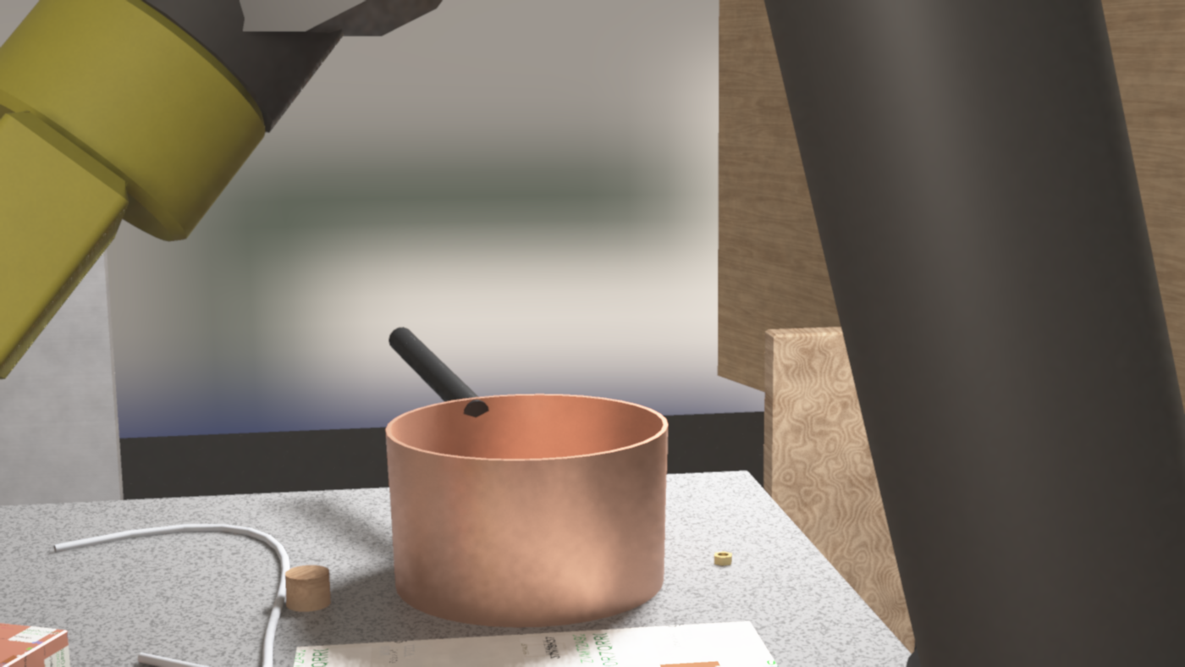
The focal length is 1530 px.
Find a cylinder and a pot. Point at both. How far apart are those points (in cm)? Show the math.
Cylinder: pixel (307, 587), depth ≈ 104.8 cm
Pot: pixel (524, 509), depth ≈ 100.1 cm
Offset across the image ≈ 16.1 cm
Depth offset = 104.8 - 100.1 = 4.7 cm
Distance = sqrt(offset across the image^2 + depth offset^2) = sqrt(16.1^2 + 4.7^2) = 16.8 cm
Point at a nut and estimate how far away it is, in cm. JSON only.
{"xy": [723, 559], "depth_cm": 113.4}
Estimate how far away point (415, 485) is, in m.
1.031
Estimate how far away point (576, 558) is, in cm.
101.4
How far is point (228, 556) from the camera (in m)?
1.170
